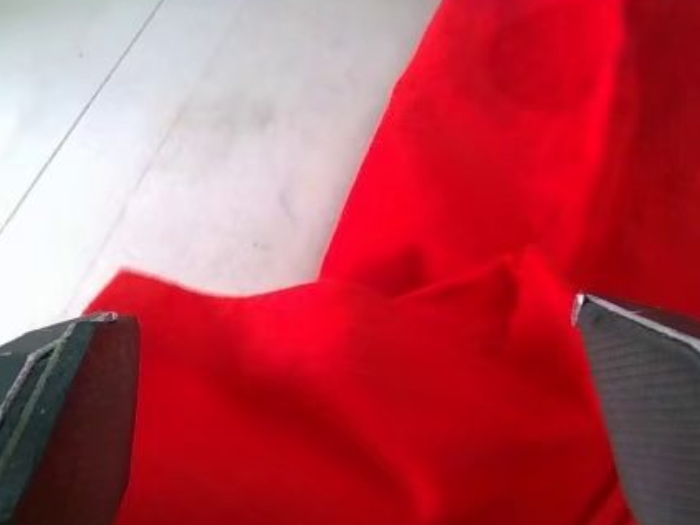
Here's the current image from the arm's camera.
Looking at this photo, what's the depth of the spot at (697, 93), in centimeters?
Maybe 17.9 centimeters.
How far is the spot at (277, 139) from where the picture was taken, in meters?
I'd estimate 0.212 meters.
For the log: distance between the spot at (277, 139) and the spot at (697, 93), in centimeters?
About 11.9 centimeters, straight-line.
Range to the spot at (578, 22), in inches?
I'd say 7.5 inches.
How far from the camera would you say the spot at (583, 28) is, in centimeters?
18.9 centimeters, roughly.
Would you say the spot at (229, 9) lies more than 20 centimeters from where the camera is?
Yes
